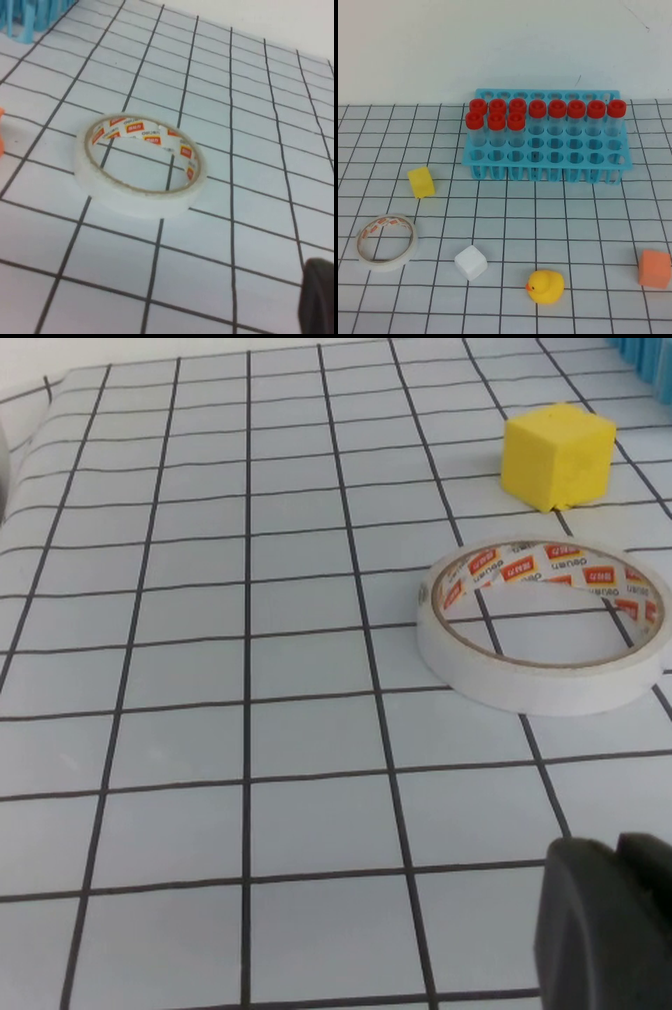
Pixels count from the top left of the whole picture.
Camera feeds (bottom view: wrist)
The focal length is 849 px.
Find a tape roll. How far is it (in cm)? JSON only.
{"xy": [546, 625], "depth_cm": 36.0}
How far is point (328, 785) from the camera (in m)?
0.298
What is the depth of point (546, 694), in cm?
31.1
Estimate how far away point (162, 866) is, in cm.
27.6
